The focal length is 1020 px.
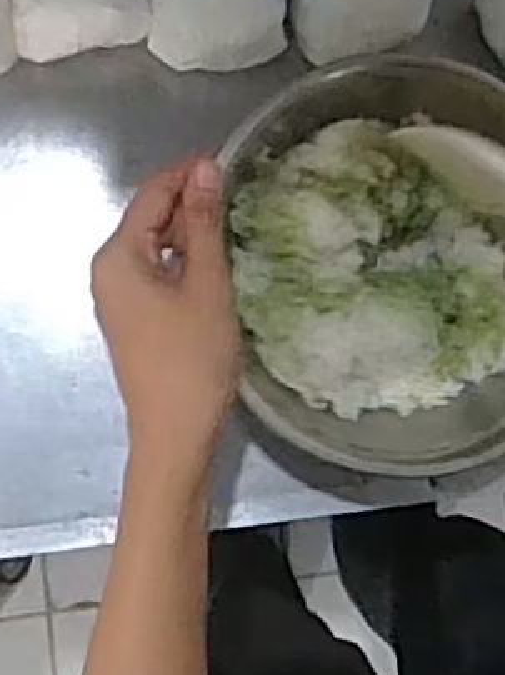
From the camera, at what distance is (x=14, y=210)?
0.534 m

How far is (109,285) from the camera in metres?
0.431

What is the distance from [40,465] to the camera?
530 mm

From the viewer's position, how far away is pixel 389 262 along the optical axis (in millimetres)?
549

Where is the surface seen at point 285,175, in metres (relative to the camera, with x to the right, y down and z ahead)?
(0.016, -0.078, 0.488)

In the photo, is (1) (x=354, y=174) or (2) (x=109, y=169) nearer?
(1) (x=354, y=174)

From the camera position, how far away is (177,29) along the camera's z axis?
513 mm

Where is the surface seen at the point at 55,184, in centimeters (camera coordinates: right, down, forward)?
(-10.5, -8.2, 54.0)

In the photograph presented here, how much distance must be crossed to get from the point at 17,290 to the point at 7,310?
12 millimetres

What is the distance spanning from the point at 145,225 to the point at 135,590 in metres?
0.150

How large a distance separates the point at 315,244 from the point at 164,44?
0.137m

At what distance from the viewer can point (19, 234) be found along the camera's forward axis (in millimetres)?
534

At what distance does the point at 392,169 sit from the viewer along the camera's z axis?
494 mm

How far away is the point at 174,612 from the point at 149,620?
0.010 metres

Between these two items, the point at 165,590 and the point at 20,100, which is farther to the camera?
the point at 20,100

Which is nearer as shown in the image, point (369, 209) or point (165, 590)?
point (165, 590)

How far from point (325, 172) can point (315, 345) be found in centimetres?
8.4

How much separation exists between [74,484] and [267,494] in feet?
0.327

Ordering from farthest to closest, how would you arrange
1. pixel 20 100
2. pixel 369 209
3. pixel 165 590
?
pixel 20 100 → pixel 369 209 → pixel 165 590

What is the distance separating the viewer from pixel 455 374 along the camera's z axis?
51.6 cm

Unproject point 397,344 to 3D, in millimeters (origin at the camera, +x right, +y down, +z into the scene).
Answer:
(72, 3, 503)

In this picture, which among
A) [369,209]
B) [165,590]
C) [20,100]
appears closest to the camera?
[165,590]

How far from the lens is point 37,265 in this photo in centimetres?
53.6
